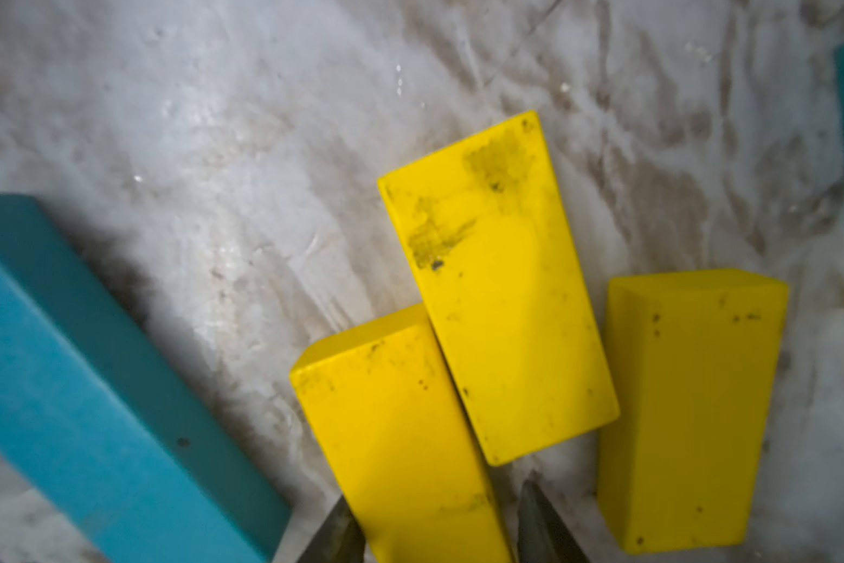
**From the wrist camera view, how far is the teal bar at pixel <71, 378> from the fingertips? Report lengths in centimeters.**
8.4 centimetres

